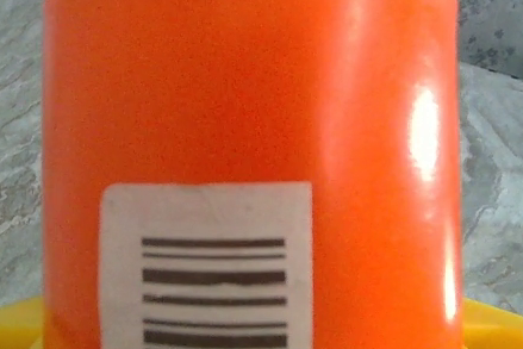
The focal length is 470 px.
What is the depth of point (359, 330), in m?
0.049
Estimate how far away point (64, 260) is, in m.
0.053
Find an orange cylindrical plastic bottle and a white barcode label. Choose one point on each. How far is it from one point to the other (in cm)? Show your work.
Orange cylindrical plastic bottle: pixel (250, 6), depth ≈ 4.6 cm
White barcode label: pixel (205, 266), depth ≈ 4.7 cm
Gap in the image plane ≈ 2.6 cm
Depth gap = 4.7 − 4.6 = 0.1 cm
Distance = √(gap in the image plane² + depth gap²) = √(2.6² + 0.1²) = 2.6 cm
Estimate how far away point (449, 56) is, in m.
0.055
